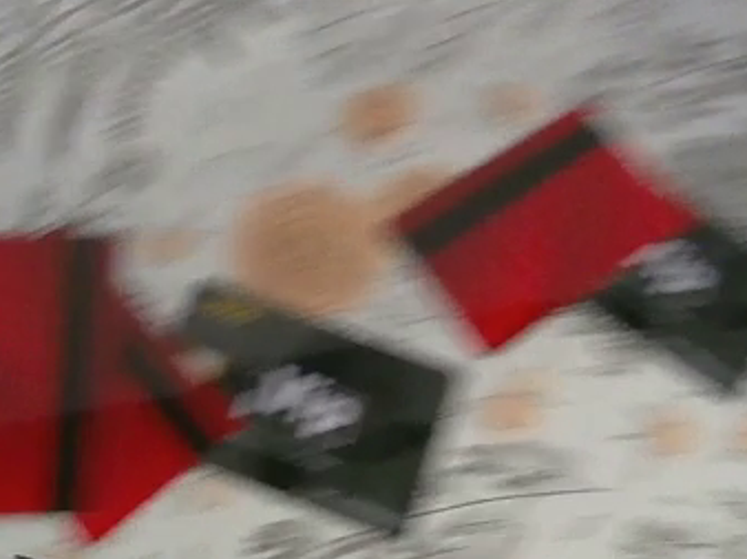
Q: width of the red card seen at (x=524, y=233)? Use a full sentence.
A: Edge to edge, the red card seen at (x=524, y=233) spans 5.4 cm.
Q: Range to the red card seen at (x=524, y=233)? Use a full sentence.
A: The z-distance from the camera to the red card seen at (x=524, y=233) is 30.4 cm.
